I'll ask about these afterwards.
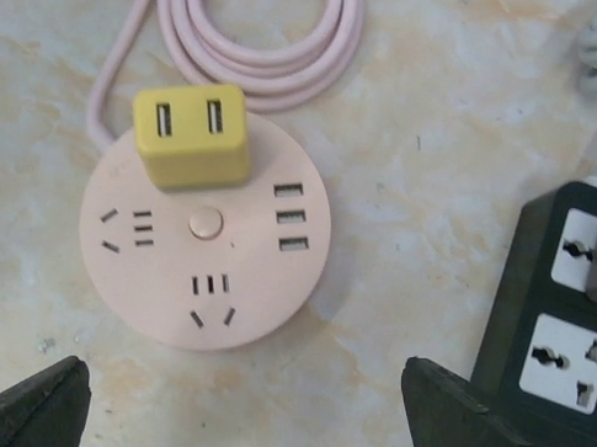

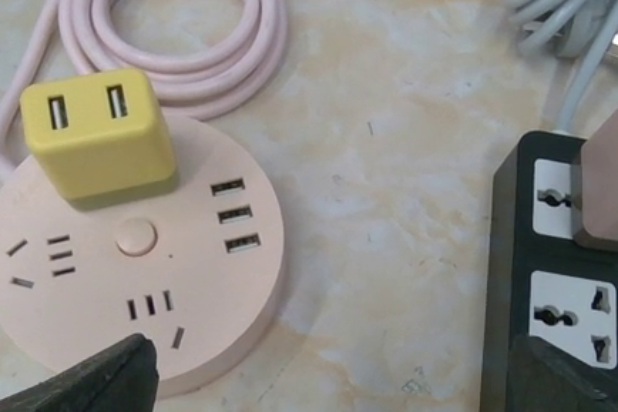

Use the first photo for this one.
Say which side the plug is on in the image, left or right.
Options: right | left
left
